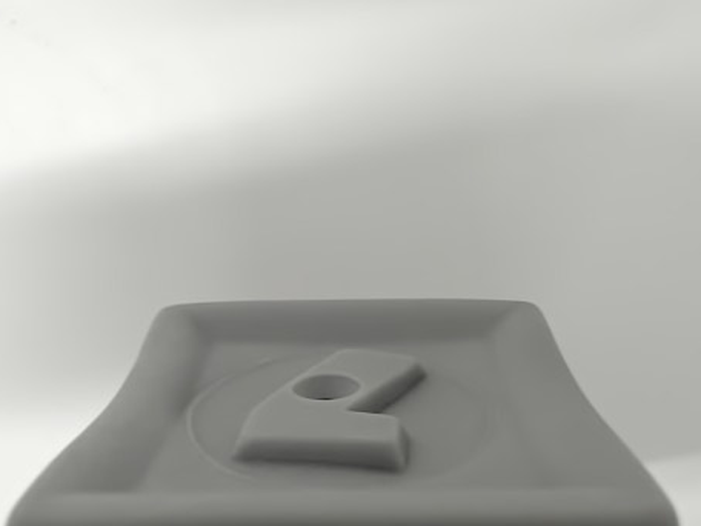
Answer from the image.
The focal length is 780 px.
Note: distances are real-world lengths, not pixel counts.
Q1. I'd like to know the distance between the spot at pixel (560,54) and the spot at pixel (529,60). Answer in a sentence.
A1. The Euclidean distance from the spot at pixel (560,54) to the spot at pixel (529,60) measures 0.2 inches.

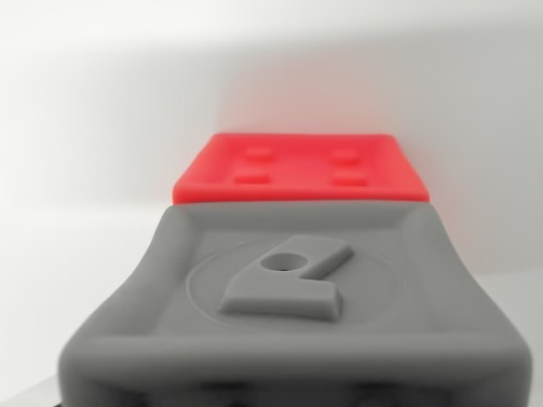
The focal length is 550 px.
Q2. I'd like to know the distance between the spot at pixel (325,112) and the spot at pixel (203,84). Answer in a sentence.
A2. The Euclidean distance from the spot at pixel (325,112) to the spot at pixel (203,84) measures 1.4 inches.

